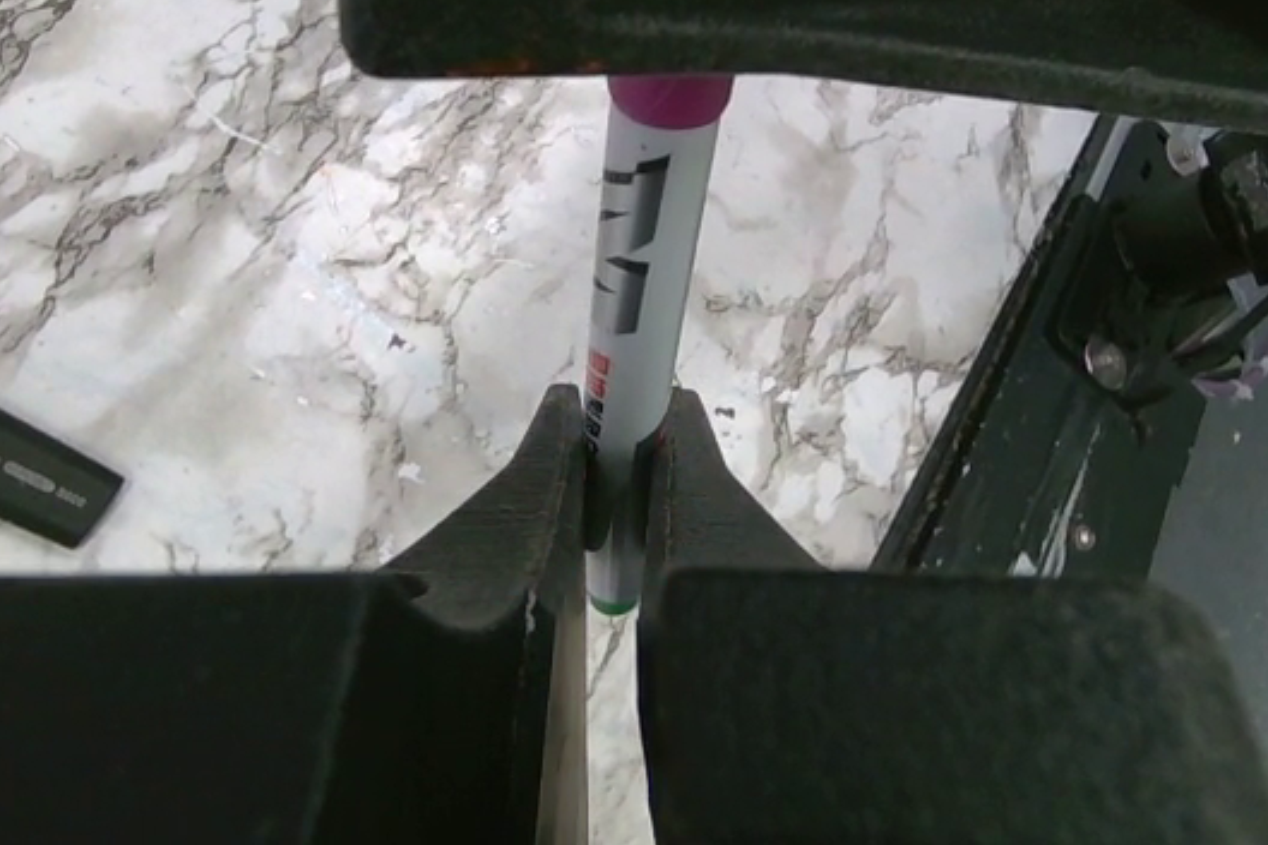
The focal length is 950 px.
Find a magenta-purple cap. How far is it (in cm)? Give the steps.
Location: (659, 99)
Edges: (615, 102), (726, 102)
Span in pixels = 726 - 615 = 111 px
True span ~ 1.0 cm
Distance = focal length * true span / span in pixels = 950 * 1.0 / 111 = 8.6 cm
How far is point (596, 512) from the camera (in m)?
0.117
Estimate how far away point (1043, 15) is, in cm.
7.3
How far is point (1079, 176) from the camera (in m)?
0.559
